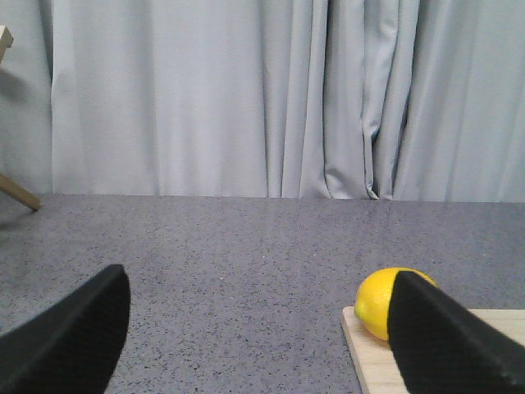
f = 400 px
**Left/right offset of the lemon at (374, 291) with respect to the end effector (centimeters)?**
10.7 centimeters to the right, more or less.

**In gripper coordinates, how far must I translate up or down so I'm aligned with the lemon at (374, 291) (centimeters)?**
Go 15.7 centimeters down.

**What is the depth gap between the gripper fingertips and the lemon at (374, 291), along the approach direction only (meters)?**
Still 0.219 meters.

